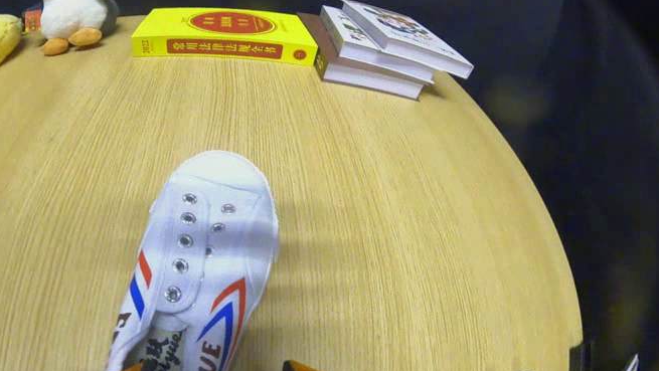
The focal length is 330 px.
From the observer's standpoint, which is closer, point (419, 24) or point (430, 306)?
point (430, 306)

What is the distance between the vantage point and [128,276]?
0.177 m

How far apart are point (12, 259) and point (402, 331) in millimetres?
298

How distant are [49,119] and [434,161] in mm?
429

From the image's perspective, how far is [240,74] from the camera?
0.387 meters

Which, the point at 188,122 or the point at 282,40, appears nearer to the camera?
the point at 188,122

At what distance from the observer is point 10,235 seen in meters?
0.162

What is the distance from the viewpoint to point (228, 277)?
0.531ft

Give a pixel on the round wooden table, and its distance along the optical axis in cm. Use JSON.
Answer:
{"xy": [417, 263], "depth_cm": 26.0}

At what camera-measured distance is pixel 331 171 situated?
30.1cm

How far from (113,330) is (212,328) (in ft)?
0.246

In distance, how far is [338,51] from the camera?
42.5 cm

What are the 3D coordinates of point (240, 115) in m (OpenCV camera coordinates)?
(-0.086, -0.084, 0.325)

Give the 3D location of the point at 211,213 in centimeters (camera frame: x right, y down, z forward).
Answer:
(-6.7, 1.8, 17.9)

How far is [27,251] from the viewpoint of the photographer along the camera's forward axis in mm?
160

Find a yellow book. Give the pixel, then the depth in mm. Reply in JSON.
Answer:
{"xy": [223, 35], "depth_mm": 394}

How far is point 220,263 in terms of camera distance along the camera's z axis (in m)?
0.165

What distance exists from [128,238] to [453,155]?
366mm

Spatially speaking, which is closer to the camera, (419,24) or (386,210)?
(386,210)
